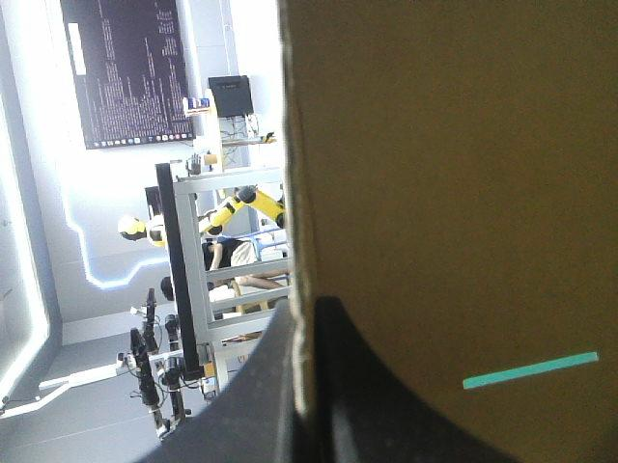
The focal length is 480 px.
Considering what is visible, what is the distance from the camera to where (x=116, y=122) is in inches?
175.80

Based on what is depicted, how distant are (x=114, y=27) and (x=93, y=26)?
0.177m

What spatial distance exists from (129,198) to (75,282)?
94.5cm

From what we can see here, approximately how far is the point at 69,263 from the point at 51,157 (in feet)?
3.277

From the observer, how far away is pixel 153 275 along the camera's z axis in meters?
4.726

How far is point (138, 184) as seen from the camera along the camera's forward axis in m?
4.571

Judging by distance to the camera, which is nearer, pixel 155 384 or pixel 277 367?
pixel 277 367

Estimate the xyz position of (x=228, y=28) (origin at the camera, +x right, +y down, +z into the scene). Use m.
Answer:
(-0.728, -1.708, 4.560)

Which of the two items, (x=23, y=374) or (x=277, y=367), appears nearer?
(x=277, y=367)

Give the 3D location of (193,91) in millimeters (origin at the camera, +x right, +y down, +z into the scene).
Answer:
(-1067, -1121, 4588)

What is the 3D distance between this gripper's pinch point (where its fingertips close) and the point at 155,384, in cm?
173.4

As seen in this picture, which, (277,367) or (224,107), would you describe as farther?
(224,107)

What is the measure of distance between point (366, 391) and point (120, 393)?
164.98 inches

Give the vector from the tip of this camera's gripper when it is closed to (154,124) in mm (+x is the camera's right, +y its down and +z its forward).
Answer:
(-1434, -820, 4427)

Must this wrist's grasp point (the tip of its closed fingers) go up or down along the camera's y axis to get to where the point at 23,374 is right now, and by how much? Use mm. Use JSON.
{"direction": "down", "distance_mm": 1345}

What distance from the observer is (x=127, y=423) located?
134.68 inches

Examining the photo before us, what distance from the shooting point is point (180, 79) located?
14.950 ft

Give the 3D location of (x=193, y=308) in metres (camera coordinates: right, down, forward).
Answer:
(-0.361, 0.326, 1.551)

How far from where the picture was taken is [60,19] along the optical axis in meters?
4.249

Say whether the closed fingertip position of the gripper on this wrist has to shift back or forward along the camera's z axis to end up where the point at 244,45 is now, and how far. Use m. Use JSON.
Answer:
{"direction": "forward", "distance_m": 4.173}

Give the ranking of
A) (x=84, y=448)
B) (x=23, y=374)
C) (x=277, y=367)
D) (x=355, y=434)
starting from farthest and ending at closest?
(x=23, y=374), (x=84, y=448), (x=277, y=367), (x=355, y=434)

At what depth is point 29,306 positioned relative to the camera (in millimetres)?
4161

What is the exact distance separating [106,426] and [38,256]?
1.726 m

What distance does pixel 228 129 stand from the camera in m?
4.121

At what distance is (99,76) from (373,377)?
4.849 metres

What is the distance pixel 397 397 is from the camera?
7.4cm

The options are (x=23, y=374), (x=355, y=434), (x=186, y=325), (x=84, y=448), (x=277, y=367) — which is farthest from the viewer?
(x=23, y=374)
